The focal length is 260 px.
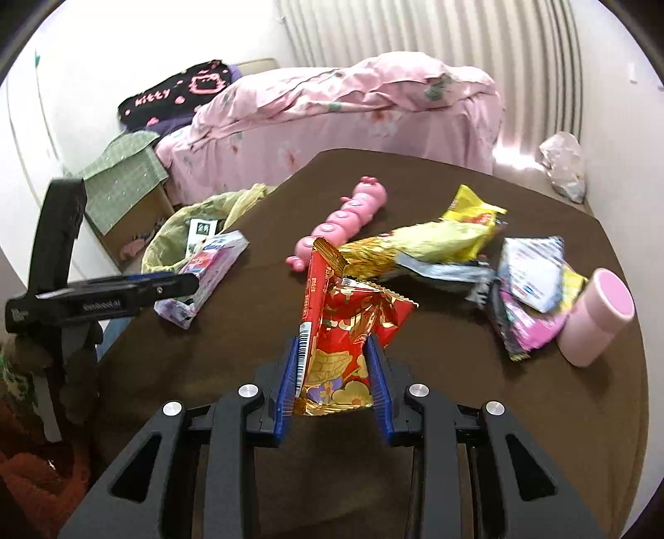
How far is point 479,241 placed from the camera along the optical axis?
0.204 metres

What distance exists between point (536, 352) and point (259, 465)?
0.213 metres

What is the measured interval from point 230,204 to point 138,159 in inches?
54.15

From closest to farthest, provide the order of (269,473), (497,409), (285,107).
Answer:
1. (497,409)
2. (269,473)
3. (285,107)

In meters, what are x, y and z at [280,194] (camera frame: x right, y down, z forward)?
(-0.075, -0.120, 0.347)

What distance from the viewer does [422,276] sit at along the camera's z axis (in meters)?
0.186

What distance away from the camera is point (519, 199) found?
298mm

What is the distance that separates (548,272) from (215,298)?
0.291 metres

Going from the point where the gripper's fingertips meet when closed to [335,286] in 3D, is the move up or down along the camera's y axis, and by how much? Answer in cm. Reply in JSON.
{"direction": "up", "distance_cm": 3.3}

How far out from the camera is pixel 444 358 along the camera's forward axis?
0.161m

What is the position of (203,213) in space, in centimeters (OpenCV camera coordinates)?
(-25.6, -12.9, 45.1)

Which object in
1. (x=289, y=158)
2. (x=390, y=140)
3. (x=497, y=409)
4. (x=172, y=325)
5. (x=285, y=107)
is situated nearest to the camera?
(x=497, y=409)

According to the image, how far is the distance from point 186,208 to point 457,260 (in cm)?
47.8

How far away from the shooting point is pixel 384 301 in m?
0.127

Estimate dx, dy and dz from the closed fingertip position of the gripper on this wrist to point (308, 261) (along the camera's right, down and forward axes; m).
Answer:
(-0.023, -0.052, 0.094)

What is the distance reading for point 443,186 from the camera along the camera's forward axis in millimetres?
325

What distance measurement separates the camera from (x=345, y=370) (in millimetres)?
115

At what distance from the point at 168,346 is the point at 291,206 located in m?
0.221

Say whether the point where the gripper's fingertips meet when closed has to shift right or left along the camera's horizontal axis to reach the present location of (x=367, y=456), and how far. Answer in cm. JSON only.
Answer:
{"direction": "right", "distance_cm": 1.9}

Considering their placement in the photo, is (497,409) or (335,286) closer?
(497,409)

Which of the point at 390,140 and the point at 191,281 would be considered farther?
the point at 390,140

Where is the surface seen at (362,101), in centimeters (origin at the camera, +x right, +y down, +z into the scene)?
(6.3, -38.8, 46.2)

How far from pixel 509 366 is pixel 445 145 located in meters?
0.444

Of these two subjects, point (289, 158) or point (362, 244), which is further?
point (289, 158)

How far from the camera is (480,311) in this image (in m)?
0.183

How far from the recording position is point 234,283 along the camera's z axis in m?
0.233

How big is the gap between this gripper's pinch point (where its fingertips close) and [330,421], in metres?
0.054
